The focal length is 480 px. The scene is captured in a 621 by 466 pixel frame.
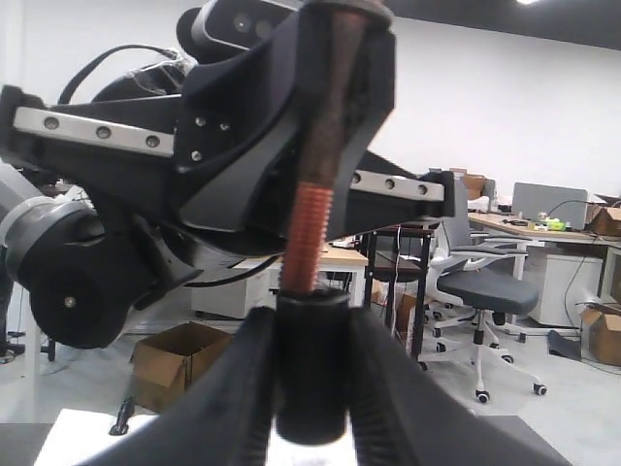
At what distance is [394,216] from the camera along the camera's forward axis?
19.4 cm

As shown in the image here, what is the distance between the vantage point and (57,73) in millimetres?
4006

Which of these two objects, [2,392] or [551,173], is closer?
[2,392]

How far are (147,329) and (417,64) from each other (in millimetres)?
3145

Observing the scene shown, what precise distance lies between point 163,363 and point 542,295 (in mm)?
2572

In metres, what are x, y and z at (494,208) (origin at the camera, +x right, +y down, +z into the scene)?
(1.588, -0.031, 4.121)

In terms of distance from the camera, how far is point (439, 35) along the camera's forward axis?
13.953ft

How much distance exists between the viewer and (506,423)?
2.383 ft

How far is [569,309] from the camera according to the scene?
10.730 feet

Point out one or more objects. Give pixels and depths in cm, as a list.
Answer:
- bolt (309, 234): 11.4 cm
- black sleeve (310, 380): 10.6 cm

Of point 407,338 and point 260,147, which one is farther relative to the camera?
point 407,338

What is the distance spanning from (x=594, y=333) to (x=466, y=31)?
2.694 metres

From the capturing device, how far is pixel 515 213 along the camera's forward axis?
3.682 metres

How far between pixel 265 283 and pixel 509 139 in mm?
2595

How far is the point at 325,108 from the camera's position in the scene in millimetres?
107

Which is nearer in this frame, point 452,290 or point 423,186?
point 423,186

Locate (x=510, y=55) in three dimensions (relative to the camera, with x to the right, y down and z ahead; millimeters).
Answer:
(1776, -1384, 4246)

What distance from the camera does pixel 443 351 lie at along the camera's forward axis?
280.0cm
